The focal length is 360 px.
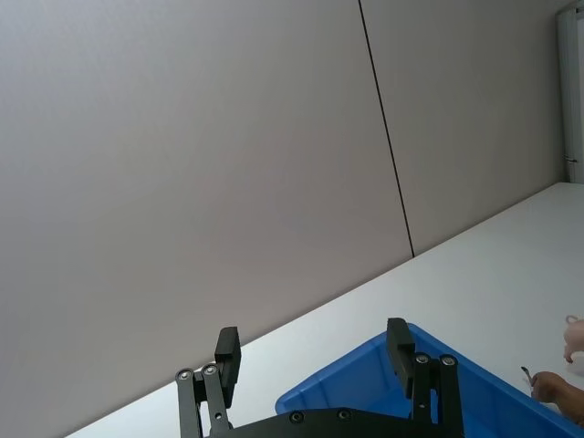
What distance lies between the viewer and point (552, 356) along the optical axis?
39.8 centimetres

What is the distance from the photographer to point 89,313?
1.601ft

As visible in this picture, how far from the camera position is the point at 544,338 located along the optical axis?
0.425 m

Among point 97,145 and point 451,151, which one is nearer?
point 97,145

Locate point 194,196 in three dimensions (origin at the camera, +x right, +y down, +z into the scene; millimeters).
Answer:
(-142, -24, 518)

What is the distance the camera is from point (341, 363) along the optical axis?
1.244 ft

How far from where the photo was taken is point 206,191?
52.4cm

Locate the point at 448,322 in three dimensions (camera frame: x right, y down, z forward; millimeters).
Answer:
(214, 151, 495)

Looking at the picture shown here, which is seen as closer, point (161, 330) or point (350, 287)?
point (161, 330)

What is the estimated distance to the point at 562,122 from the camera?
0.770 metres

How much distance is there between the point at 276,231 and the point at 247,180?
0.311 ft

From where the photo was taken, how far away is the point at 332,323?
0.567 m

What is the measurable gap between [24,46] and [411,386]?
526mm

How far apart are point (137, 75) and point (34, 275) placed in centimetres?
29.0

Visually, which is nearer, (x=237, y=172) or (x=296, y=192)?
(x=237, y=172)

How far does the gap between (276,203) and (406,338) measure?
1.373ft

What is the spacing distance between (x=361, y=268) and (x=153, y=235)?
359 millimetres

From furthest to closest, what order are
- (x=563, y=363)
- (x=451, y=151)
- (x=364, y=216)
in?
(x=451, y=151), (x=364, y=216), (x=563, y=363)

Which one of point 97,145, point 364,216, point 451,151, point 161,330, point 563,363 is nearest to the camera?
point 563,363

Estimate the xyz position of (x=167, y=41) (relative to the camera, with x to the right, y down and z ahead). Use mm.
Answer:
(-167, -228, 473)

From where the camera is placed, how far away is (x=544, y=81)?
28.93 inches

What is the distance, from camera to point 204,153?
51.4 centimetres

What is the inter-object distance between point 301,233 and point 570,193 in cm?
58.0
